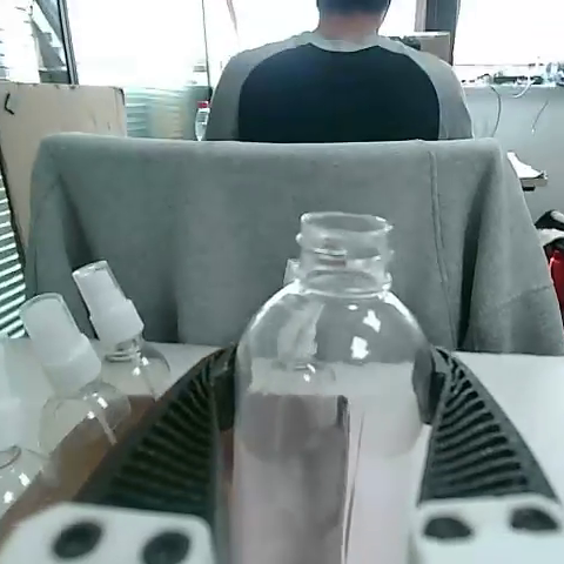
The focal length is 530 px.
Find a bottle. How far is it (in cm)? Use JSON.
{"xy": [334, 358], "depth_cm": 11.8}
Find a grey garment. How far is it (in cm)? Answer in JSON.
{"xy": [193, 222], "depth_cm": 52.2}
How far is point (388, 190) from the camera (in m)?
0.487
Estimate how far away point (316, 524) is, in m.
0.125
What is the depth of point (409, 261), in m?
0.513
